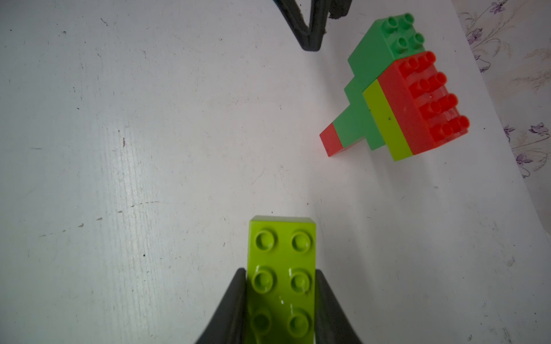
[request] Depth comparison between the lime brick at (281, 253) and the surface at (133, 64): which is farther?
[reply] The surface at (133, 64) is more distant.
